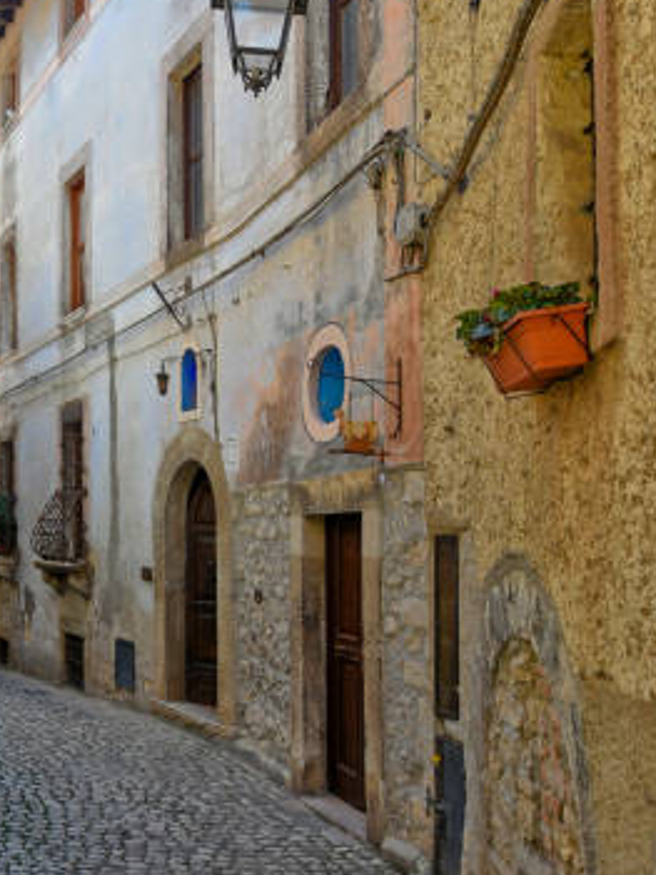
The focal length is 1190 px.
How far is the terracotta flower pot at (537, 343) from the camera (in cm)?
359.8
